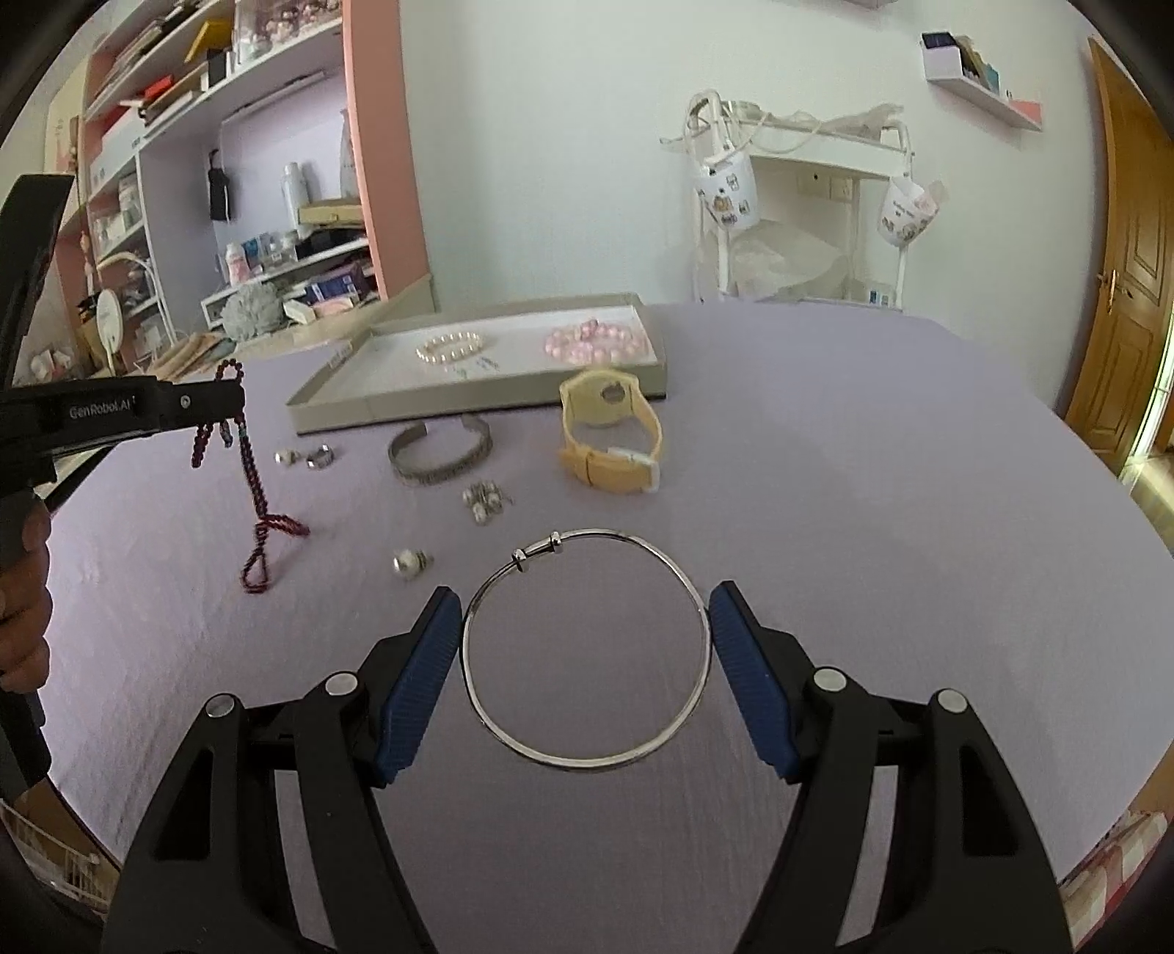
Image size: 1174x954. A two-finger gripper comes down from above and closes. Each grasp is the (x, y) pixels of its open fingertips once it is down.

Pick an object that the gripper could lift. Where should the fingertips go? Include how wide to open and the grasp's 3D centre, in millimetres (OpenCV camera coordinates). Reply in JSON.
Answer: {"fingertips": [[384, 486], [506, 429]], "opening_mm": 86, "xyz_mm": [-86, -13, 270]}

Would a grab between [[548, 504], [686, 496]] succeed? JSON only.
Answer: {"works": false, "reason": "slips"}

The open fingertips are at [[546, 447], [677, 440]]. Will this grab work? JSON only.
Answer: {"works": true}

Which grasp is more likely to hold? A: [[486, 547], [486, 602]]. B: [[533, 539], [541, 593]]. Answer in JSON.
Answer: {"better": "B", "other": "slips"}

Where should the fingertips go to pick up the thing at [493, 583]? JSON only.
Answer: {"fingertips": [[553, 525], [571, 583]]}

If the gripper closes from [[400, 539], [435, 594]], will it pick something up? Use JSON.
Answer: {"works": true}

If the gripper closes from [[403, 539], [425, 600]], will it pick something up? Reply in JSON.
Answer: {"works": true}

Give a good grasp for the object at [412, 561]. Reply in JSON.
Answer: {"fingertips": [[403, 547], [423, 589]]}

